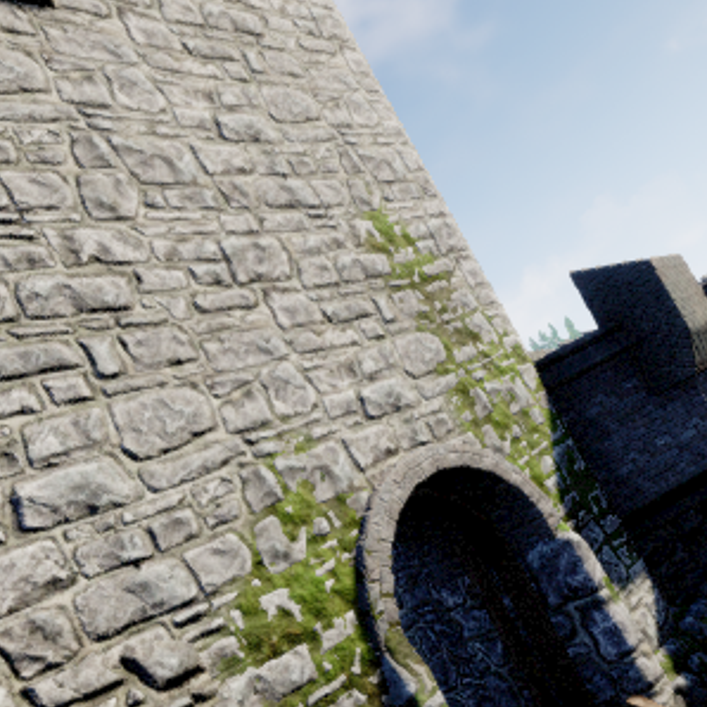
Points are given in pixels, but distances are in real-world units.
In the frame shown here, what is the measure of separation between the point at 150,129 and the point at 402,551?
6350 mm

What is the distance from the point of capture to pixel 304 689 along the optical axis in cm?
614

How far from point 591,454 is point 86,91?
7581 mm

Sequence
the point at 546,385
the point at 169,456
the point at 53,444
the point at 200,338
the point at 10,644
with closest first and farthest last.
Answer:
the point at 10,644 < the point at 53,444 < the point at 169,456 < the point at 200,338 < the point at 546,385

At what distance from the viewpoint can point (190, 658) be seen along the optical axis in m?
5.70

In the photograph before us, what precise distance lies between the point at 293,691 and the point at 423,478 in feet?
8.60

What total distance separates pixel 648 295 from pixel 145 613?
7942mm

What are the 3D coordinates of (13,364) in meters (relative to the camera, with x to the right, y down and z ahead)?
(-2.43, 0.11, 6.20)

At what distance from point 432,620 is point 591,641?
2683mm

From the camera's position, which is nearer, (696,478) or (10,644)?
(10,644)

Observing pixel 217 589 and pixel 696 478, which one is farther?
pixel 696 478

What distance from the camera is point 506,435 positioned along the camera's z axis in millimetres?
9383

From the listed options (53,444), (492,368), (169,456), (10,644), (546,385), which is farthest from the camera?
(546,385)

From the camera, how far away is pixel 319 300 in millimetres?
8556

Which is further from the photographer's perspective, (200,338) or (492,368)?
(492,368)

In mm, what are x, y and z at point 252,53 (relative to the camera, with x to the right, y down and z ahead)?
(-1133, -3714, 10102)

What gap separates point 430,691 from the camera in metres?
6.50

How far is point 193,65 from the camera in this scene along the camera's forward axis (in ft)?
30.4

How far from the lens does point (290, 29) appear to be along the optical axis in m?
10.9

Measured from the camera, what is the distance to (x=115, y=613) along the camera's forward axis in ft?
18.5

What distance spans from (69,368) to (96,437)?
599mm

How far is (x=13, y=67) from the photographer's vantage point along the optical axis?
302 inches

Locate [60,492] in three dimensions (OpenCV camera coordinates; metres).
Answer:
(-2.03, 1.03, 5.89)
